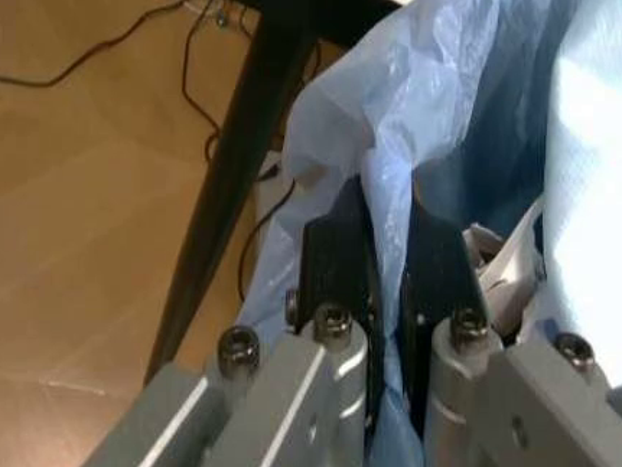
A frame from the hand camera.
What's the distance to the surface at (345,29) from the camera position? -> 11.1 inches
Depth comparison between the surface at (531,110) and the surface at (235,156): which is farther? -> the surface at (235,156)
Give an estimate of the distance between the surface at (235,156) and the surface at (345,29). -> 7.6 inches
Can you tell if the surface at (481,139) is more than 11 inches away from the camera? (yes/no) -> no
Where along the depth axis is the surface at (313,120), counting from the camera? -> 5.4 inches
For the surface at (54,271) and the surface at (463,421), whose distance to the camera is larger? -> the surface at (54,271)
